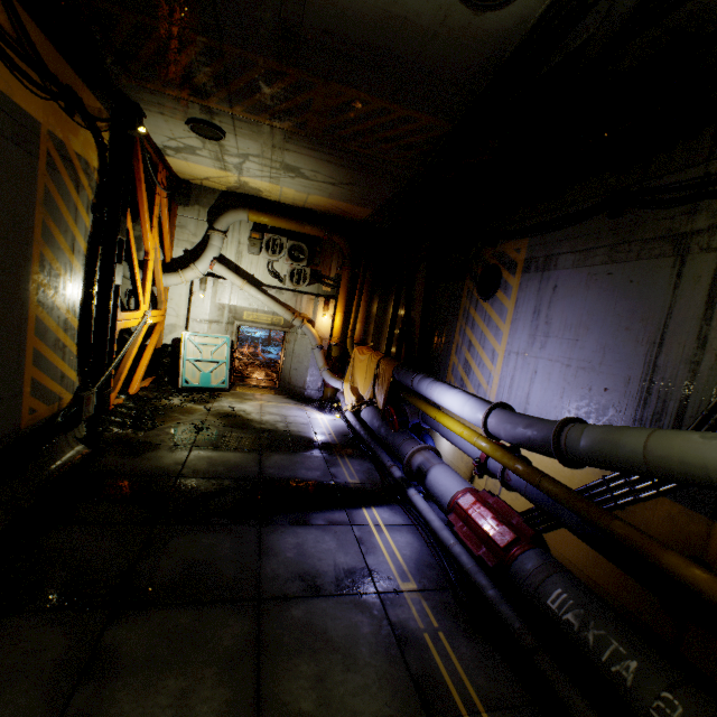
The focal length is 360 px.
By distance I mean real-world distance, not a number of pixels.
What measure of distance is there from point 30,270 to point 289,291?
8.87 metres

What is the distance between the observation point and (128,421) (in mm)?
8836

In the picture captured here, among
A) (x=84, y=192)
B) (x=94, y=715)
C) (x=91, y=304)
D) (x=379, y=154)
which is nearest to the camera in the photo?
(x=94, y=715)

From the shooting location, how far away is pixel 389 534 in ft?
19.6

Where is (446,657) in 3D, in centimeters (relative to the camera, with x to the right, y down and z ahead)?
(96, 325, 390)

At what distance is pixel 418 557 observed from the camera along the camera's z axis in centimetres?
552

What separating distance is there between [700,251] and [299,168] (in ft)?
28.6

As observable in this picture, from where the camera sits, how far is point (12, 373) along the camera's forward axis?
507cm

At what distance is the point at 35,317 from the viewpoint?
213 inches

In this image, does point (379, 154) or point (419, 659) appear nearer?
point (419, 659)

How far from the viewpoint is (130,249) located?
8.95 m

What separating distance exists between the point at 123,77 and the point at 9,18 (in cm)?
284

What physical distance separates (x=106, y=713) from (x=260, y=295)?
1158 cm

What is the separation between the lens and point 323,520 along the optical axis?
6.08 metres

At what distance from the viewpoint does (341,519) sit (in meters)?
6.21

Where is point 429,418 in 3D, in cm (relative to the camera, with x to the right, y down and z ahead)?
(171, 144, 859)

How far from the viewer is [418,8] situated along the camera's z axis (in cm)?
423

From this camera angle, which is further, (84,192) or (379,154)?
(379,154)

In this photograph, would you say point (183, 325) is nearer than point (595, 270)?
No

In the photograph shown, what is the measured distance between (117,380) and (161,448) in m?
2.91

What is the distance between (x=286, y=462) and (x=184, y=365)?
6.33 meters

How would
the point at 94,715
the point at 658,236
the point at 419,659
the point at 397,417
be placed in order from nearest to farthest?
the point at 94,715 → the point at 419,659 → the point at 658,236 → the point at 397,417

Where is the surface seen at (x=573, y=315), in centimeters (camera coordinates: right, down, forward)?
(355, -71, 593)
